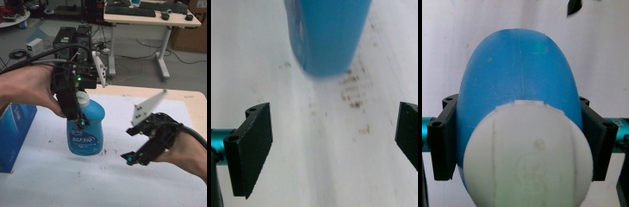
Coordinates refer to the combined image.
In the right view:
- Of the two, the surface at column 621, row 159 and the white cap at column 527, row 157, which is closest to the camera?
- The white cap at column 527, row 157, it seems.
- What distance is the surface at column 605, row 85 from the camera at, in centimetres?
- Estimated at 31.5 cm.
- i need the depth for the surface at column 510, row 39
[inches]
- 3.6 in from the camera.
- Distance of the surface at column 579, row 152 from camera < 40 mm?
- no
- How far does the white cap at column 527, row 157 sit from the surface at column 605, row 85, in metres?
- Just about 0.291 m.
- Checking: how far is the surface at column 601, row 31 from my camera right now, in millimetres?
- The camera is 316 mm from the surface at column 601, row 31.
